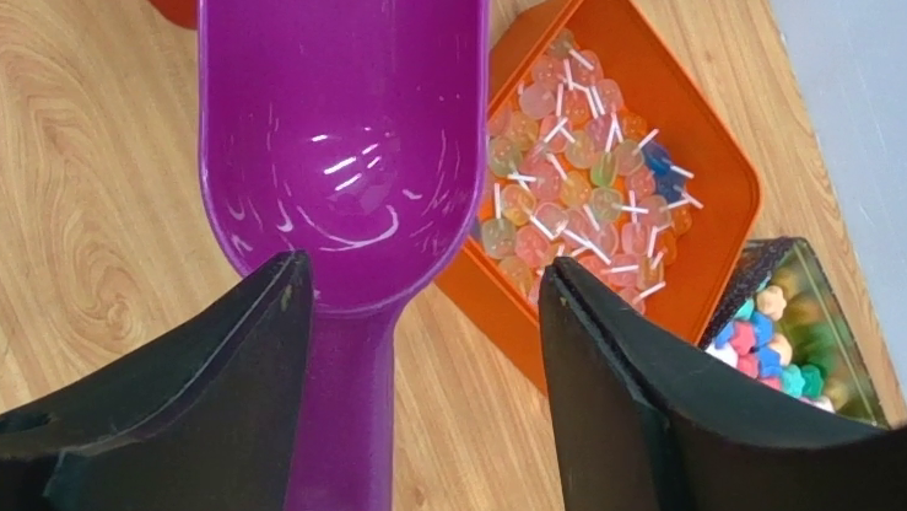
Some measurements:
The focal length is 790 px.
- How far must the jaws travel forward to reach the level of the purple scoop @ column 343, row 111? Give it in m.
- Approx. 0.039 m.
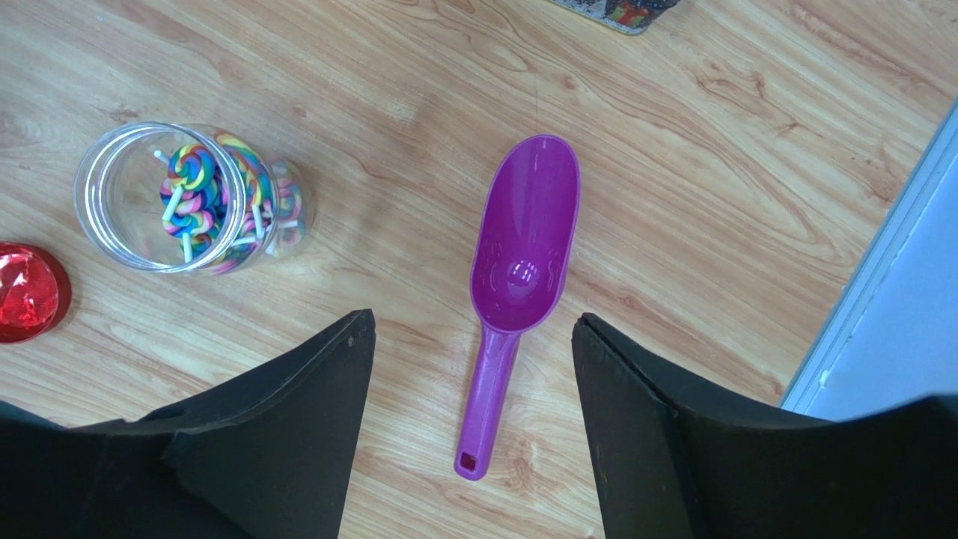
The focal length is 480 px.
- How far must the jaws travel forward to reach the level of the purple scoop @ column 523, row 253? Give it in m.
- Approx. 0.128 m.
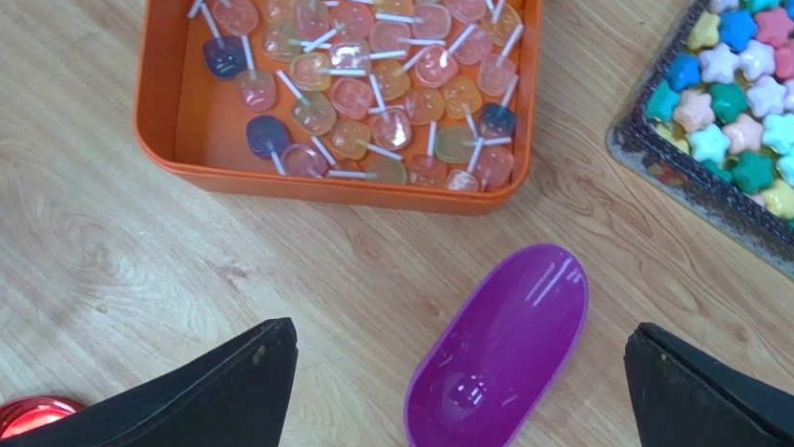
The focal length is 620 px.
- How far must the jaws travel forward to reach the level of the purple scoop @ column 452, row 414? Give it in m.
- Approx. 0.061 m.
